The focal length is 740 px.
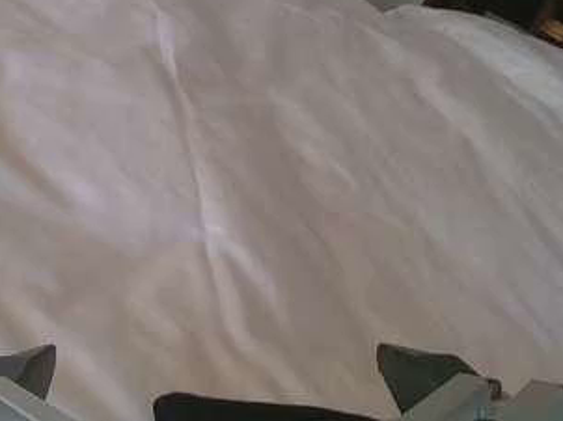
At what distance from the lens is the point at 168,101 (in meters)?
0.510

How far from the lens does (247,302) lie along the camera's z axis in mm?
365

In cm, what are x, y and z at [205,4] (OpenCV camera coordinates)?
(-8.3, -22.7, 80.2)

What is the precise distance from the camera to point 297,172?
54.5cm

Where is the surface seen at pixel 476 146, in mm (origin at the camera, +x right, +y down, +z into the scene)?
(210, -71, 841)

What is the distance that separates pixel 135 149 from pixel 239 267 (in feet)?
0.355

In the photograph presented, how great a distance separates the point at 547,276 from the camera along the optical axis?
2.046 ft

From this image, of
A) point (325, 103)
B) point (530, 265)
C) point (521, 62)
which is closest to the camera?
point (530, 265)

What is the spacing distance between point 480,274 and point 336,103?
249mm

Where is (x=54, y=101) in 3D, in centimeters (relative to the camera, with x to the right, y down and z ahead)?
(-14.3, -6.9, 45.1)

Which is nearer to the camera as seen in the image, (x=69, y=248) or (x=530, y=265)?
(x=69, y=248)

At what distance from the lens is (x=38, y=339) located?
0.898ft

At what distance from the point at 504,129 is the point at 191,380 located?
72.8 cm

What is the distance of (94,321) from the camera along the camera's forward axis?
300 millimetres

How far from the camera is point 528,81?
4.628 feet

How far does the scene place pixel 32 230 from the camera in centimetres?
33.8

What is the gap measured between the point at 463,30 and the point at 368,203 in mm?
1176

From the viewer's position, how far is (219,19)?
0.784 m

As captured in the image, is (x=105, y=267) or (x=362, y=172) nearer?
(x=105, y=267)

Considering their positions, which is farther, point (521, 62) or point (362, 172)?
point (521, 62)

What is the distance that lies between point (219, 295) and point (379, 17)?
114.9 centimetres

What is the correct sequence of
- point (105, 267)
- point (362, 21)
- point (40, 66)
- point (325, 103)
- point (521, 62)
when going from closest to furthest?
point (105, 267)
point (40, 66)
point (325, 103)
point (362, 21)
point (521, 62)

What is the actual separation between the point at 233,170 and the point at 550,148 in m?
0.634
